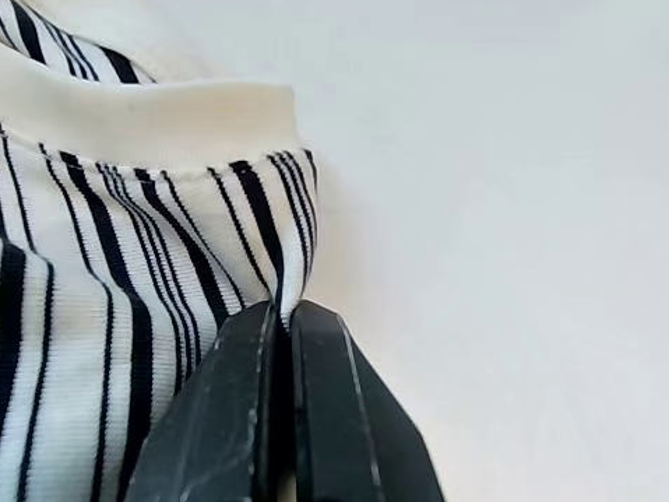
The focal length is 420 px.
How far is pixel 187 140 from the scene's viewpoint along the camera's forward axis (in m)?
0.105

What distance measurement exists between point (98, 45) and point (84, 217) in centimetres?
5.0

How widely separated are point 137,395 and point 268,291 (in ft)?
0.117

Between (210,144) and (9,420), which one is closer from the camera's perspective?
(9,420)

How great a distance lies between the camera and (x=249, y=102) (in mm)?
111

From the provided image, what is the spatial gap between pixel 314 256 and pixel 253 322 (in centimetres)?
2.9

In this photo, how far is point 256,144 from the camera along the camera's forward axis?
109 mm

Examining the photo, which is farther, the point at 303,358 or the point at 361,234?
the point at 361,234

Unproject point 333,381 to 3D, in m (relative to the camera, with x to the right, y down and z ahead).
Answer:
(0.000, 0.020, 0.063)

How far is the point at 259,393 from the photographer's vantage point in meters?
0.061

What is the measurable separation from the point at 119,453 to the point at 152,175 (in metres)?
0.065

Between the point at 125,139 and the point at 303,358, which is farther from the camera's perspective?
the point at 125,139

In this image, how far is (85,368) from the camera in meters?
0.076

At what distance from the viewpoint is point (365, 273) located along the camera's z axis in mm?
105

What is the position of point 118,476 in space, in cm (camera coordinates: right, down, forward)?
(-3.4, 3.6, 6.2)

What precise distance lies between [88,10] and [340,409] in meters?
0.126

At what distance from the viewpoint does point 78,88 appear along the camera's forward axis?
10.5 cm

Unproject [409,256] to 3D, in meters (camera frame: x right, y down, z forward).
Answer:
(0.019, 0.002, 0.111)

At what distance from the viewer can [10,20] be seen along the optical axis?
0.373 feet

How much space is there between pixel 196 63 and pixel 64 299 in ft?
0.222

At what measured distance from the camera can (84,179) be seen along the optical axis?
101 millimetres
